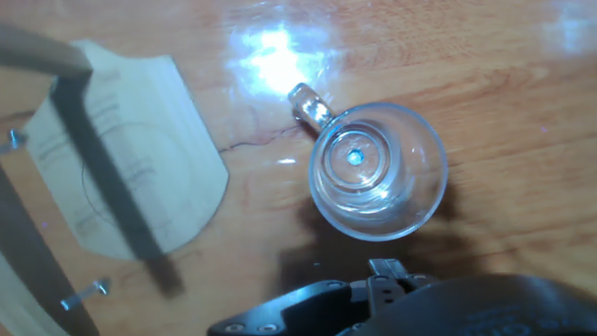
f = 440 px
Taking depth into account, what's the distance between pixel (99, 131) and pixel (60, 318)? About 226 mm apart.
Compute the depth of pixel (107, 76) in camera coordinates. That's 402 mm.
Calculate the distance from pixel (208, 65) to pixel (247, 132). Roughly 70 mm.
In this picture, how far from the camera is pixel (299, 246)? That's 428 mm.
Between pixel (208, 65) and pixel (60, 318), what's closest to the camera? Pixel (60, 318) is the nearer one.
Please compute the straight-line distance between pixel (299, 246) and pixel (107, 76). The distance is about 233 mm.
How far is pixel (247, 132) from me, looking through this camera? Estimated at 416 mm.
